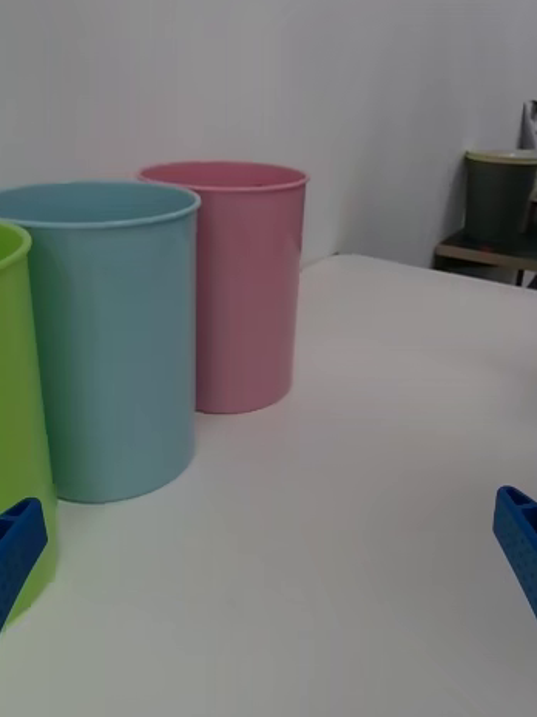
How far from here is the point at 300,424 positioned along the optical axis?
596mm

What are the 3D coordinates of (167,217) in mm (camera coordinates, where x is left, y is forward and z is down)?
(68, 408, -96)

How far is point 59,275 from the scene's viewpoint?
0.395m

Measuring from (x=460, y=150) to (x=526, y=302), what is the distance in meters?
0.873

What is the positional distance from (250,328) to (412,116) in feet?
3.033

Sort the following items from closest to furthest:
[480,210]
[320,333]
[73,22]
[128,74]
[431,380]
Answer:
[73,22] < [128,74] < [431,380] < [320,333] < [480,210]

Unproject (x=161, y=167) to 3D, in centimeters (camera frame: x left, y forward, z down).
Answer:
(10.9, 60.9, -19.3)

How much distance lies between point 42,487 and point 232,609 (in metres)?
0.144

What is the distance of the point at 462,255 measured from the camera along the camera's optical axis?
1.655m

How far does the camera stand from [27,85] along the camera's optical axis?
0.518 m

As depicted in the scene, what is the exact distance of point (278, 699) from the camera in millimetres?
336

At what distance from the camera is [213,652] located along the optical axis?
1.190ft

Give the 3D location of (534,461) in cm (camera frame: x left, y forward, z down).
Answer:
(-23.9, 54.3, 9.2)

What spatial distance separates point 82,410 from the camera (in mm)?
441

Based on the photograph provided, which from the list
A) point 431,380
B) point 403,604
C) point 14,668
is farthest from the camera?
point 431,380

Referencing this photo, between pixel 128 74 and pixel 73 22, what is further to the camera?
pixel 128 74

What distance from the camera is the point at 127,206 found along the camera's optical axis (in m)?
0.524

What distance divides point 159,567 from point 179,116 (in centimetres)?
49.8

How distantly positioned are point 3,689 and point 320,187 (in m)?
0.857

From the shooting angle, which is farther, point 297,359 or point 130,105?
point 297,359

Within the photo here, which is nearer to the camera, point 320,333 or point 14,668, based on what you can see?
point 14,668

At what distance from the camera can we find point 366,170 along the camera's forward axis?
3.771ft

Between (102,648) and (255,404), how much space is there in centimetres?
29.0
